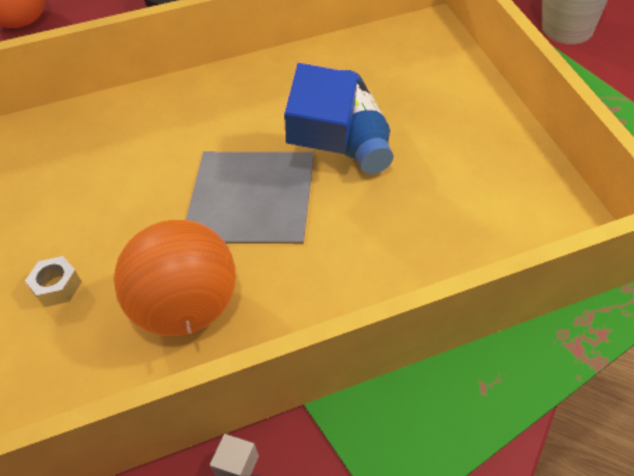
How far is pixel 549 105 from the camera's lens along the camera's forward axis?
627mm

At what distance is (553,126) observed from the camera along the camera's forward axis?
0.632 metres

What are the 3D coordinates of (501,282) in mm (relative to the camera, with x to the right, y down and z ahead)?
(124, 29, 479)

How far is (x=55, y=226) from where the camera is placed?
631 mm

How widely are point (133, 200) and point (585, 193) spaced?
389 mm

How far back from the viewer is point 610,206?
582mm

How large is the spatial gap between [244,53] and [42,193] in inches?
9.56

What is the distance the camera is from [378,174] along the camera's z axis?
63.5cm

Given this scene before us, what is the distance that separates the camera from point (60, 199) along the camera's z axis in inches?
25.53

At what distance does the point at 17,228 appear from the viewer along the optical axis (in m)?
0.632

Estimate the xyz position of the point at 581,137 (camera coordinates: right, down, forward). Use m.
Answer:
(0.223, -0.084, 0.591)

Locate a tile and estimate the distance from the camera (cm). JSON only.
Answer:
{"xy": [254, 195], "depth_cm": 62.8}

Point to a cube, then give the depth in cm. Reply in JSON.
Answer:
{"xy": [234, 458], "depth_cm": 47.9}

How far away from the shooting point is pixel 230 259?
527 millimetres
